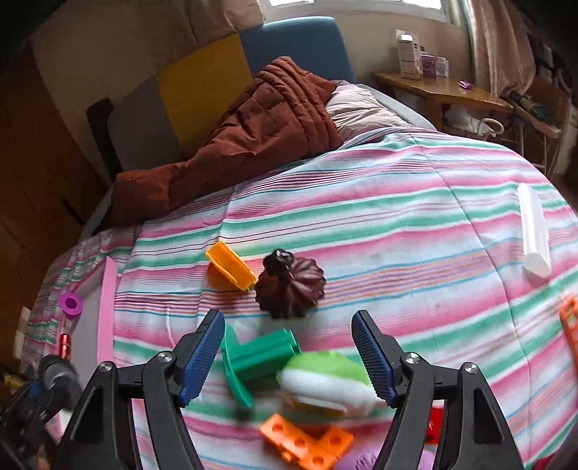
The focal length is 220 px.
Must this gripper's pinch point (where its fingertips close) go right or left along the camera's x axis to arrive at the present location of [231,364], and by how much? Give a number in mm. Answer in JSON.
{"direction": "left", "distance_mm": 43}

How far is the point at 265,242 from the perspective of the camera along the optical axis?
265 millimetres

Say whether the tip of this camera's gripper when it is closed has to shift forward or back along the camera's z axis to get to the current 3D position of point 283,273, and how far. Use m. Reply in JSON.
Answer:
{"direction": "forward", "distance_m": 0.040}

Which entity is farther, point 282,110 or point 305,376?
point 282,110

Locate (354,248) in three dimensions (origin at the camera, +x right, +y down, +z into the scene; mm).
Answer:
(71, -5, 229)

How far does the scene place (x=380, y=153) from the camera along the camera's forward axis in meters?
0.317

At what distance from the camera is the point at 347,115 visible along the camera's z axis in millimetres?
411

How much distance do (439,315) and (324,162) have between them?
263 mm

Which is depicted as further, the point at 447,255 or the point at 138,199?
the point at 138,199

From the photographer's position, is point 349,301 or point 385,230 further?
point 385,230

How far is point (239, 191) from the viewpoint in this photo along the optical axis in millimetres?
337

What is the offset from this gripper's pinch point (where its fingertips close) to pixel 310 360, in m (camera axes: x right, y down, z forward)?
(0.014, 0.032, 0.000)

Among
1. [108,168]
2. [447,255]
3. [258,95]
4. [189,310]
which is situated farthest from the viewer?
[108,168]

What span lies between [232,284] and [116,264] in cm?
25.8

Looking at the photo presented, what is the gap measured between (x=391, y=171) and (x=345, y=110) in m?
0.246

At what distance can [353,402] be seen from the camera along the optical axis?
0.106 meters

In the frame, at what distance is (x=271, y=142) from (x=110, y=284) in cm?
35.5

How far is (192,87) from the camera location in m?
0.626

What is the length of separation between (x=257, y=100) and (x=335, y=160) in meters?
0.223

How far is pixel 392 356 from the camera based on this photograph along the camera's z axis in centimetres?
7.5

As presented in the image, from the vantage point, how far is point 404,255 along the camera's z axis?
205 millimetres

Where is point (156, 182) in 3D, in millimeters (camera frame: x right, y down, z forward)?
(-244, -131, 347)

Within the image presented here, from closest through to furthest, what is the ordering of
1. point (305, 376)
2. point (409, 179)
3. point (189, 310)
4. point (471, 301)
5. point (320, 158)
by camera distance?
1. point (305, 376)
2. point (471, 301)
3. point (189, 310)
4. point (409, 179)
5. point (320, 158)

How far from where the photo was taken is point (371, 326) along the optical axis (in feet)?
0.317

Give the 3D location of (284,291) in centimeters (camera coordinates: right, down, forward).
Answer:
(-0.3, 3.1, 18.0)

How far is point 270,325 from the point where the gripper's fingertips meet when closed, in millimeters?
79

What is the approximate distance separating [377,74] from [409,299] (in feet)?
3.493
